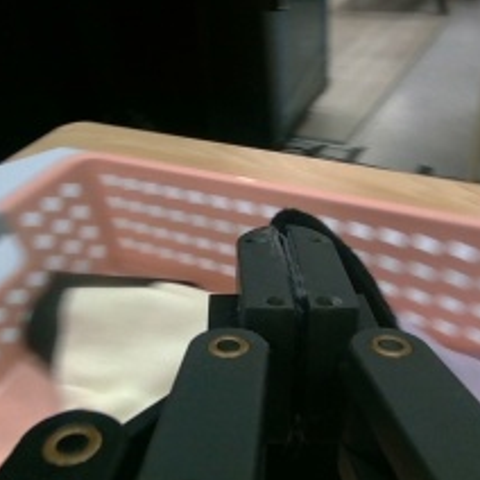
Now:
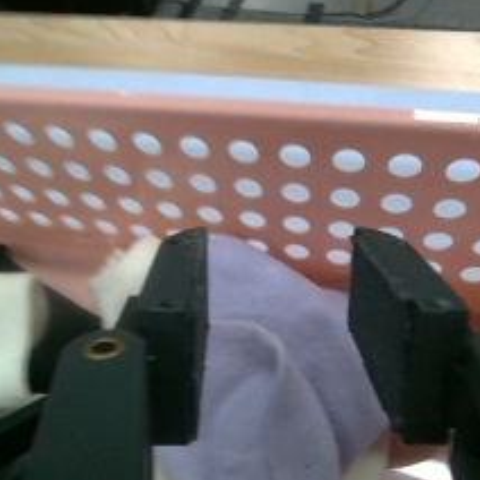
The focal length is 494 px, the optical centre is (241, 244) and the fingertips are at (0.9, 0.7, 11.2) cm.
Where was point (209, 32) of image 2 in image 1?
[350, 171]
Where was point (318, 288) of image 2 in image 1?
[446, 348]
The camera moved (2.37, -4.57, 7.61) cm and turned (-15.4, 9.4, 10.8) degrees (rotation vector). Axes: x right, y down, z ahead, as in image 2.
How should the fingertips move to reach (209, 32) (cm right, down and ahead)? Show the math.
Match in image 1: (350, 171)
Lens distortion: small
With the camera's turn undone = (350, 171) rotated by (15.4, -9.4, -10.8) degrees = (243, 16)
Shift in x = 243 - 209 = 34 px
Pixels from centre = 243 - 241 = 2 px
Depth = (focal length · move right - pixels from centre · move ahead) / shift = (494 · 2.37 - 2 · 7.61) / 34 = (1170.78 - 15.22) / 34 = 1155.56 / 34 = 34.0 cm
Right of the camera = (x - centre x) · depth / focal length = (209 - 241) · 34.0 / 494 = -2.2 cm
Down from the camera = (y - centre y) · depth / focal length = (32 - 244) · 34.0 / 494 = -14.6 cm
Offset = (right, down, depth) - fingertips = (-2.2, -14.6, 34.0) - (0.9, 0.7, 11.2) = (-3.1, -15.3, 22.8) cm
If I closed now, would that point be between the fingertips? no
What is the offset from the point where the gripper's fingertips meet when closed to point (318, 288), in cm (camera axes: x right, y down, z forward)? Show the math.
Match in image 1: (446, 348)
Lens distortion: small
With the camera's turn undone = (446, 348) rotated by (15.4, -9.4, -10.8) degrees = (357, 182)
Shift in y = 182 - 288 = -106 px
Pixels from centre = 182 - 244 = -62 px
Depth = (focal length · move down - pixels from centre · move ahead) / shift = (494 · (-4.57) - (-62) · 7.61) / (-106) = (-2257.58 - (-471.82)) / (-106) = -1785.76 / (-106) = 16.8 cm
Right of the camera = (x - centre x) · depth / focal length = (318 - 241) · 16.8 / 494 = 2.6 cm
Down from the camera = (y - centre y) · depth / focal length = (288 - 244) · 16.8 / 494 = 1.5 cm
Offset = (right, down, depth) - fingertips = (2.6, 1.5, 16.8) - (0.9, 0.7, 11.2) = (1.7, 0.8, 5.6) cm
If I closed now, would that point be between the fingertips? no
